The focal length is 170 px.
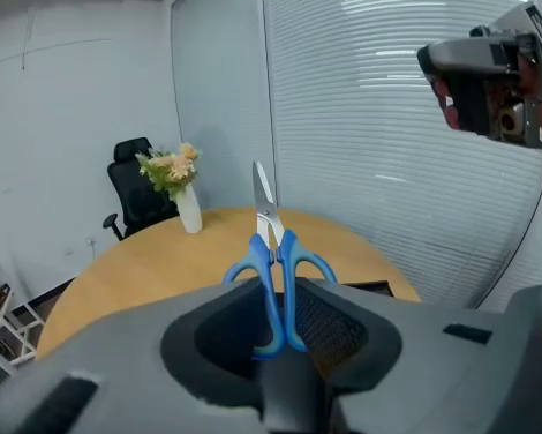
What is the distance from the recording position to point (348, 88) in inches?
19.29

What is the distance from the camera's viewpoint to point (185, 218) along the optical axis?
1.932 feet

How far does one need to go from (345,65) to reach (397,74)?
187mm

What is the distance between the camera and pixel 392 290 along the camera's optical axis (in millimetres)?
345

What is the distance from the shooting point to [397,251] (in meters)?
0.638

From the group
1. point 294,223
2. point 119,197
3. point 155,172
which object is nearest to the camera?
point 155,172

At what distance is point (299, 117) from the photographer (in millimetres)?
662

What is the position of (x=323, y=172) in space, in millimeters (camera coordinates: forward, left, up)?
(713, -227, 189)

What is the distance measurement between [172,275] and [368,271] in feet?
1.739

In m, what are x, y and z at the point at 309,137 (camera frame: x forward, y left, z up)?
(0.679, -0.164, 0.334)

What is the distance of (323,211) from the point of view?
80.9 cm

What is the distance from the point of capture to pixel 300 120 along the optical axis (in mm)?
667

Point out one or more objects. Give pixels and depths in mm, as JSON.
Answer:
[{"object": "black office chair", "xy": [140, 189], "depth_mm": 1318}]

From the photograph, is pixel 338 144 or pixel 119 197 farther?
pixel 119 197

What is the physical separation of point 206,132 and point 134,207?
3.030ft

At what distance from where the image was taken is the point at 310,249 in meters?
0.519

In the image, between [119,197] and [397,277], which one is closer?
[397,277]

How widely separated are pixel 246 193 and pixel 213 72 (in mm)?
813
